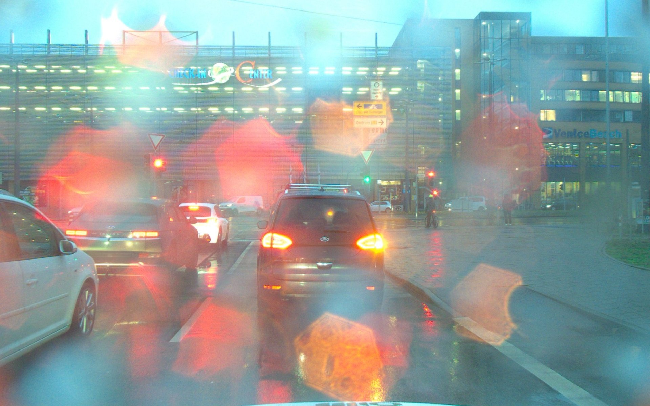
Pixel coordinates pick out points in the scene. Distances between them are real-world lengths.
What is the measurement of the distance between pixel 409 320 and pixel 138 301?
189 inches

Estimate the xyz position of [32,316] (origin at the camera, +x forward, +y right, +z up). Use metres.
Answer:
(4.73, -2.58, -0.97)

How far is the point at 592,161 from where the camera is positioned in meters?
47.2

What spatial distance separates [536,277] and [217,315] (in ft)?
21.2

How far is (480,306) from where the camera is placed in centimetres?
828

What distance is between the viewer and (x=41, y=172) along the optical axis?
7935 centimetres

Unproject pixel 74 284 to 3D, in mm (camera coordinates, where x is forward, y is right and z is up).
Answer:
(5727, -2683, -845)

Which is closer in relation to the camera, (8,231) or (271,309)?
(8,231)

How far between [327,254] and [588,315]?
3.77 metres

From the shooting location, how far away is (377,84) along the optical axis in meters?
26.8

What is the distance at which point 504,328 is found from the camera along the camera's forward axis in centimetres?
696

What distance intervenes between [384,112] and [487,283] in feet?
57.5

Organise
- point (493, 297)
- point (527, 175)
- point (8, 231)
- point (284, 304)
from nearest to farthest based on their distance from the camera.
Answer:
point (8, 231), point (284, 304), point (493, 297), point (527, 175)

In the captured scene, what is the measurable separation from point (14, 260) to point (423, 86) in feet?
77.9

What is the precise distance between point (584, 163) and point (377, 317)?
4595cm

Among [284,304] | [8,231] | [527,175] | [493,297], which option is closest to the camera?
[8,231]

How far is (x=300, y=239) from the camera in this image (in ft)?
23.5

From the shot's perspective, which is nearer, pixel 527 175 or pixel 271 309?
pixel 271 309

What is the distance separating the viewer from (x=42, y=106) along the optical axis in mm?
79151

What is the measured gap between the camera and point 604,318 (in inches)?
292

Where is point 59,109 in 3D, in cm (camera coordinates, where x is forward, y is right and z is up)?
(7973, -3952, 1250)

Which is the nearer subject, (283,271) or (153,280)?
(283,271)

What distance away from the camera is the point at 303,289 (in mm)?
7085
